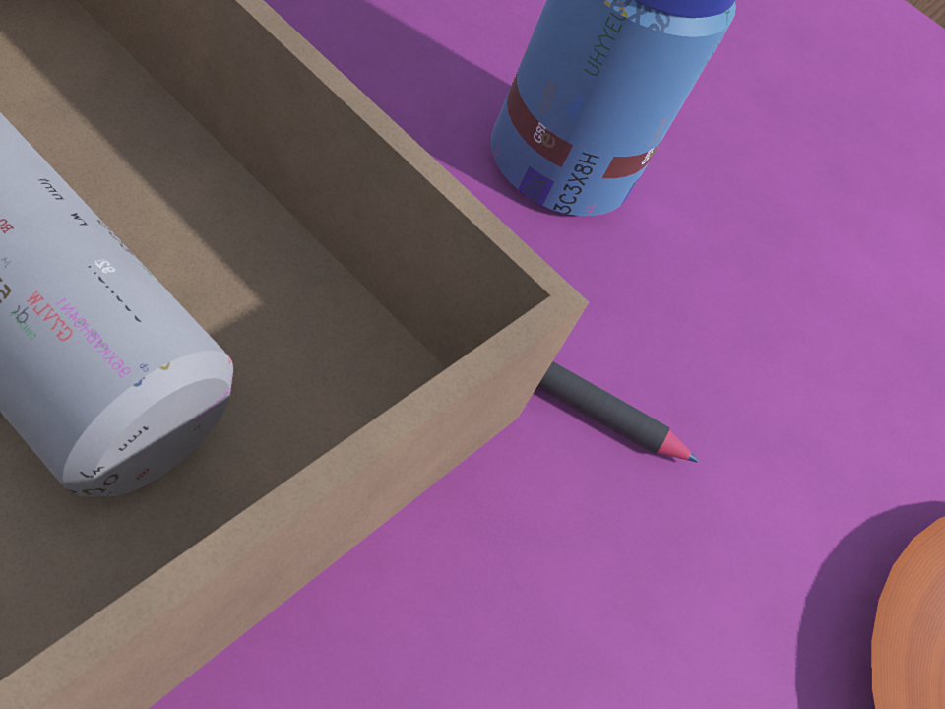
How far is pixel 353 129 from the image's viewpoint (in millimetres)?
384

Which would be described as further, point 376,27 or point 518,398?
point 376,27

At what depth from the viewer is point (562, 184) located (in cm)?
47.0

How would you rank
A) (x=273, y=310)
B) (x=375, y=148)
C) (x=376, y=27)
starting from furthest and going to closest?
(x=376, y=27) → (x=273, y=310) → (x=375, y=148)

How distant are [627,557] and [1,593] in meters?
0.214

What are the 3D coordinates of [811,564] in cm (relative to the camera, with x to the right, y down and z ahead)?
(13.4, 8.3, 41.7)

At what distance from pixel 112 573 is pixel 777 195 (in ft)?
1.243

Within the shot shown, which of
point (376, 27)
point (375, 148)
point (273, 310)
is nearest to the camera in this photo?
point (375, 148)

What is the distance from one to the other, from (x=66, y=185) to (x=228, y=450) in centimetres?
10.4

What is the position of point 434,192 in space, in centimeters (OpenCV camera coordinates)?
(-1.3, -5.7, 37.0)

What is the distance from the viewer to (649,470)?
420 millimetres

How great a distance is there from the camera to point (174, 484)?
0.354 metres

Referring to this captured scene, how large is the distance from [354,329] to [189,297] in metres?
0.064

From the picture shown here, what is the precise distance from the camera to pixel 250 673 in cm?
32.9

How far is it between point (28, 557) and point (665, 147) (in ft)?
1.194

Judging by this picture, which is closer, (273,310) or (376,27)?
(273,310)

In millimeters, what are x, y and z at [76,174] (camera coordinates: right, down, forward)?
(-157, -71, 418)

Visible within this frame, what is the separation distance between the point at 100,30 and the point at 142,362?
23.0cm

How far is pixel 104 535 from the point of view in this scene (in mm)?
337

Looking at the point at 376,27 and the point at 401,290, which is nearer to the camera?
the point at 401,290

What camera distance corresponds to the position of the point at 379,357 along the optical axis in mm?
410

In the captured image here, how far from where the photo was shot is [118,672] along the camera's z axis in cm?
26.4

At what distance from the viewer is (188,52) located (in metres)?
0.433
